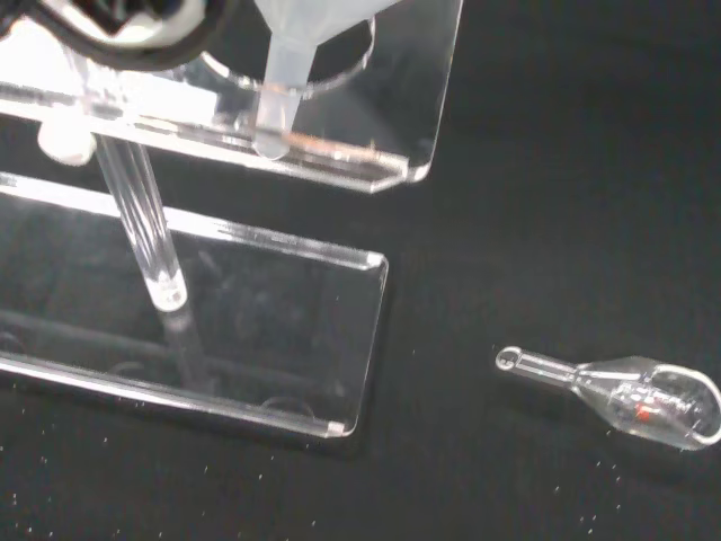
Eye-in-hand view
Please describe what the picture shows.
The picture shows a clear plastic rack holding a glass test tube and a translucent white funnel, with a small glass flask lying beside it on a dark surface.
which of the surface at (12, 159) and the stem at (281, 97) does the camera see from farther away
The surface at (12, 159).
I'd like the distance from the camera to the surface at (64, 441). Use millimetres.
298 millimeters.
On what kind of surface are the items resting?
A plain black surface with white specks.
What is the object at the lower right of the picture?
It is a clear glass flask with a narrow neck, lying on its side.
